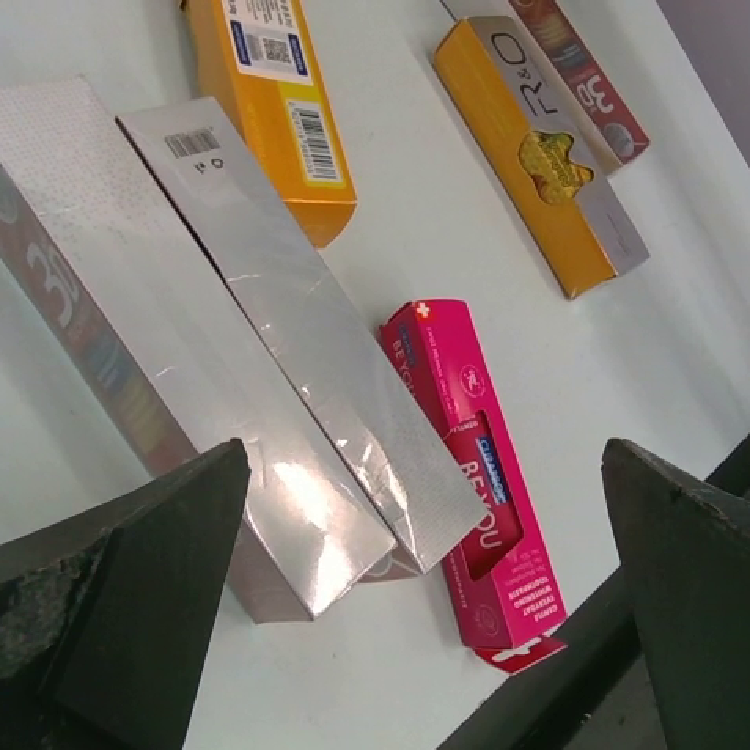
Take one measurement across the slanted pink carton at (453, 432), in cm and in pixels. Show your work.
Actual size: about 17.0 cm
Edges: (413, 302), (527, 667)
Apparent size = sqrt((527 - 413)^2 + (667 - 302)^2) = 382 px
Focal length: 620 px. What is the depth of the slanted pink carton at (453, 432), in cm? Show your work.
Distance from the camera = focal length * actual size / apparent size = 620 * 17.0 / 382 = 27.6 cm
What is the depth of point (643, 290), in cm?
45.7
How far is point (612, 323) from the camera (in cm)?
42.2
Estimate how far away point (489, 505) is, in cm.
28.1
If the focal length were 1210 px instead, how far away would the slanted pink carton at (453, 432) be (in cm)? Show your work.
Distance from the camera = focal length * actual size / apparent size = 1210 * 17.0 / 382 = 53.8 cm
